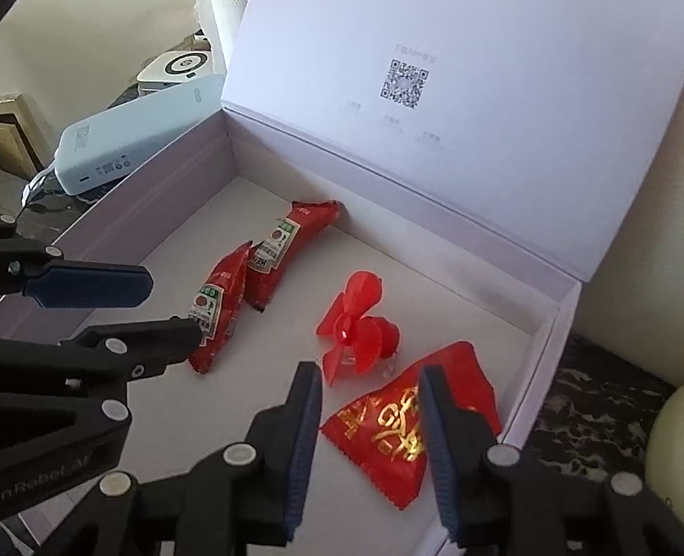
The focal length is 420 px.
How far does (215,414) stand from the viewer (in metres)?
0.189

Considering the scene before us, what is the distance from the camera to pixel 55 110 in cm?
58.7

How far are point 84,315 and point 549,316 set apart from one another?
254 mm

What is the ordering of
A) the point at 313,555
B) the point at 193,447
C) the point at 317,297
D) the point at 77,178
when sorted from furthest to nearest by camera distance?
the point at 77,178 > the point at 317,297 > the point at 193,447 > the point at 313,555

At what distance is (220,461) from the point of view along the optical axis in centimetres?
7.7

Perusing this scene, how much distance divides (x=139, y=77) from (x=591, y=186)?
38.9 cm

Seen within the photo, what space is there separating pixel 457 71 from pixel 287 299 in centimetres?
14.1

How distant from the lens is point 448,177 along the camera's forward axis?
17.8 cm

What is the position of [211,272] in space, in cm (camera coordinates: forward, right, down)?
(22.1, -7.1, -0.3)

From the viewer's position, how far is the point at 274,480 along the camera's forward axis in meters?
0.076

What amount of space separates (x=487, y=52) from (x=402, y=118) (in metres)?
0.049

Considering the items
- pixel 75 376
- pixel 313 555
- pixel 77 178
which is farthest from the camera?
pixel 77 178

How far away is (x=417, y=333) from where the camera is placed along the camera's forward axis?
0.211 metres

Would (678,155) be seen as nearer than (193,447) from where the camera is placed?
Yes

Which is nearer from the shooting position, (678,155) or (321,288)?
(678,155)

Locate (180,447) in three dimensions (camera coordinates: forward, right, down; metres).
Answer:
(0.179, -0.078, 0.081)

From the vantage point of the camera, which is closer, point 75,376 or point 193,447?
point 75,376

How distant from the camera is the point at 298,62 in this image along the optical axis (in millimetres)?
195

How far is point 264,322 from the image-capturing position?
0.215 m

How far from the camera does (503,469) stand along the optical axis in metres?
0.069

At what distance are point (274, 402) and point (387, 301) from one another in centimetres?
7.9

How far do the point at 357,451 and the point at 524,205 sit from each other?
0.129m

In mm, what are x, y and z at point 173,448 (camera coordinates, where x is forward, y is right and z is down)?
(179, -82, 82)
